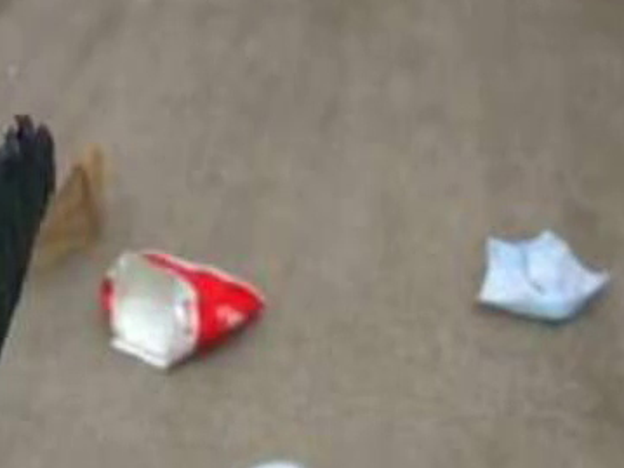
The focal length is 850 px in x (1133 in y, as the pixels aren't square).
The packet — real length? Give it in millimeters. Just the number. 144
